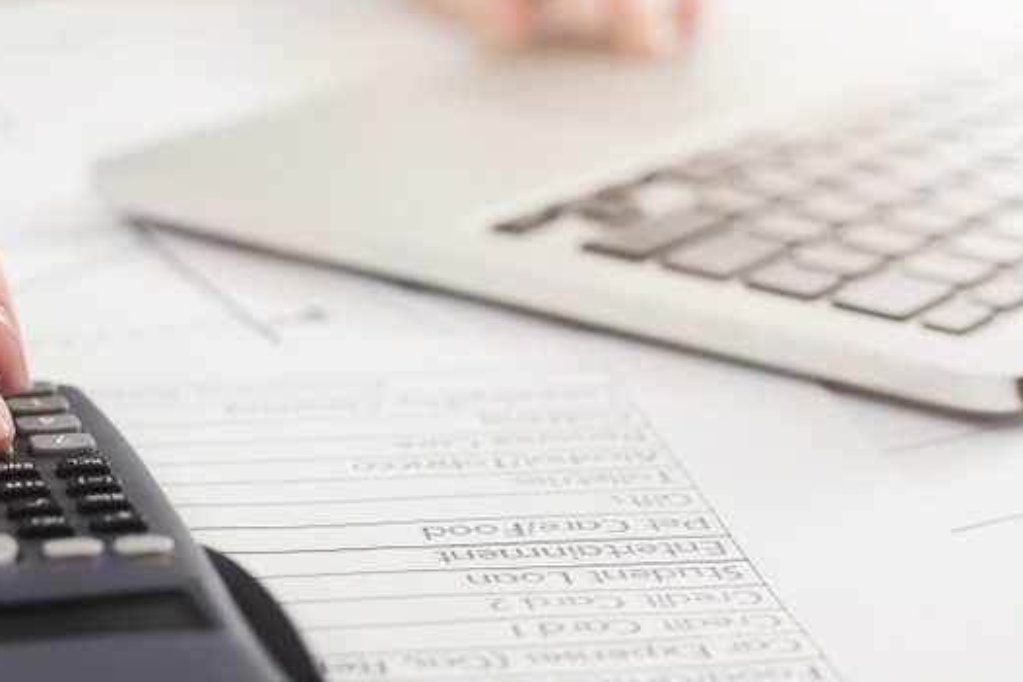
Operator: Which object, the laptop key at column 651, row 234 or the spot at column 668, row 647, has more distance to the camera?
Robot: the laptop key at column 651, row 234
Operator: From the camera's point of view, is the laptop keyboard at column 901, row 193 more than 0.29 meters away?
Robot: yes
